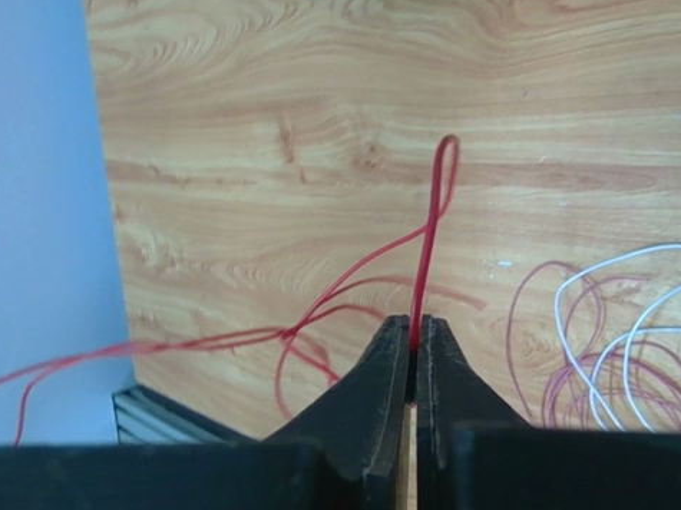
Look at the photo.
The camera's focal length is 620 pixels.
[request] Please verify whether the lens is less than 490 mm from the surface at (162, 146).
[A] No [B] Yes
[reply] [A] No
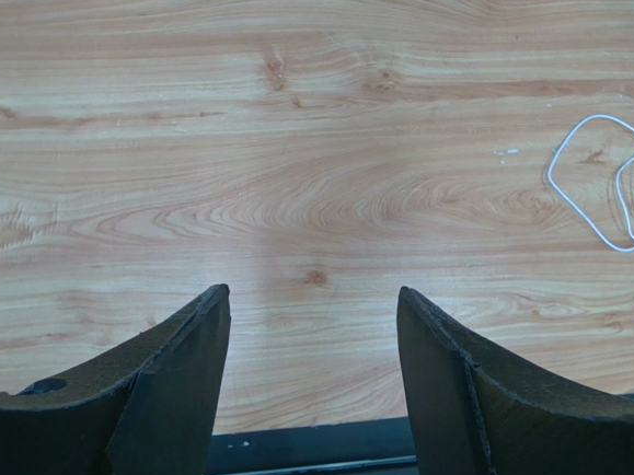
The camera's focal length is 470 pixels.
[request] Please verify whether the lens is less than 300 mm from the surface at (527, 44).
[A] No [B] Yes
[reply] [A] No
